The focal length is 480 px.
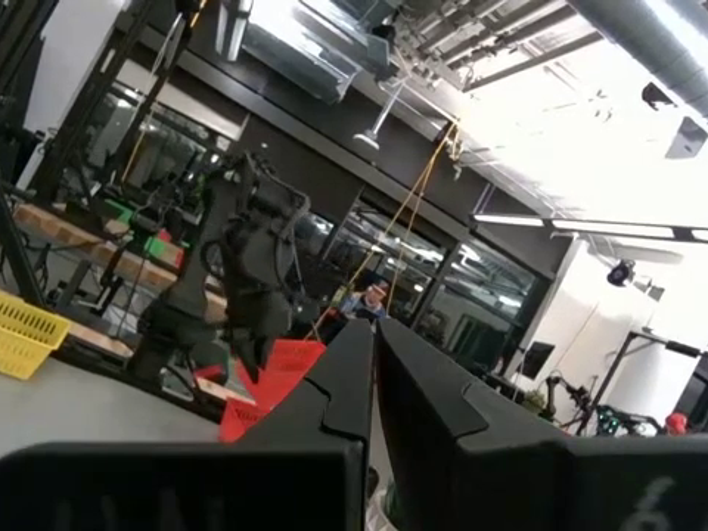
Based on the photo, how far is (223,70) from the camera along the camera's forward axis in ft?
13.709

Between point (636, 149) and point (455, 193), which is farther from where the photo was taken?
point (455, 193)

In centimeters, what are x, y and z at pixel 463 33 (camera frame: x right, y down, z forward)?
(77.1, -163.4, 338.8)

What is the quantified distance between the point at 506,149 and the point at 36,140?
142.96 inches

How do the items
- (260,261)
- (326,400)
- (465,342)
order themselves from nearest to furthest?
1. (326,400)
2. (260,261)
3. (465,342)

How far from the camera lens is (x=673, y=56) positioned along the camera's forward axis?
2.104 metres

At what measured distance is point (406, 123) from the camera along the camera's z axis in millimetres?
4597

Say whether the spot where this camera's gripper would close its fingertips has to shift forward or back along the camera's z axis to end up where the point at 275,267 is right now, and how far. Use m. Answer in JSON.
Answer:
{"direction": "forward", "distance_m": 0.434}

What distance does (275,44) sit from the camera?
4.133 metres

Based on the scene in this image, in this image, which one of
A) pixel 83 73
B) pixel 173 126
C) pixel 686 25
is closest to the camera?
pixel 686 25

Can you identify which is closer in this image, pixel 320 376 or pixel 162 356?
pixel 320 376

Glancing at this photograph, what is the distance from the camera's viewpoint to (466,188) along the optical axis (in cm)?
472.4

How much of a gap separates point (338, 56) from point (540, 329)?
9.979ft

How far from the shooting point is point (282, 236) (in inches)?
21.29

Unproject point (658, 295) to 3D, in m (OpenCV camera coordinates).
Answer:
(2.768, 0.275, 4.438)

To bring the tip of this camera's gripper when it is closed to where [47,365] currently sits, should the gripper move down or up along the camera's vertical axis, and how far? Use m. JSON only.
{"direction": "down", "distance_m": 0.117}

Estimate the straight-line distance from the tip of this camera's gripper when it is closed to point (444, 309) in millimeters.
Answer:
4588

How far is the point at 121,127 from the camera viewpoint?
3.359 meters

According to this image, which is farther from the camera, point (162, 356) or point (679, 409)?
point (679, 409)

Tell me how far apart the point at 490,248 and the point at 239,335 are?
14.530ft

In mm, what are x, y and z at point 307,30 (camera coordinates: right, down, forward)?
(-373, -1878, 3809)

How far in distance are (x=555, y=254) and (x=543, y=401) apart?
5.200 ft

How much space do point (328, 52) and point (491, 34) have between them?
136.9cm

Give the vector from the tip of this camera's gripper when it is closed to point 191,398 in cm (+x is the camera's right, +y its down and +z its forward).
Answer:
(-26.0, 18.9, 62.9)

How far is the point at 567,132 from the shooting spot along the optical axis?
3.730 m

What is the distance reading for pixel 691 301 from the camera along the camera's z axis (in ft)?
13.406

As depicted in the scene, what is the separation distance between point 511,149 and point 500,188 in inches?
20.54
